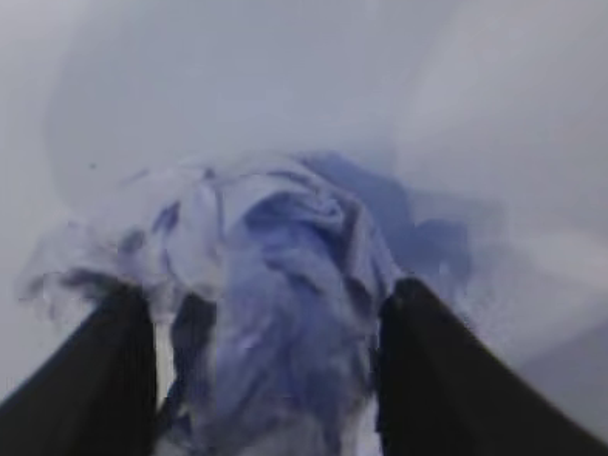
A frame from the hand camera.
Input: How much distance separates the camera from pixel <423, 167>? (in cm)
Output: It's about 14.9 centimeters away.
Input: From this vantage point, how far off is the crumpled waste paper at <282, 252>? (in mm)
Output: It's roughly 104 millimeters from the lens.
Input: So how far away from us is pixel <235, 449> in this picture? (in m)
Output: Roughly 0.100 meters from the viewpoint.
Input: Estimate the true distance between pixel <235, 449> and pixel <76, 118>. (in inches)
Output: 3.3 inches or so.
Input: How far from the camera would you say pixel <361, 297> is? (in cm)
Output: The camera is 11.0 centimeters from pixel <361, 297>.
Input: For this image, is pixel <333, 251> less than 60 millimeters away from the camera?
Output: no
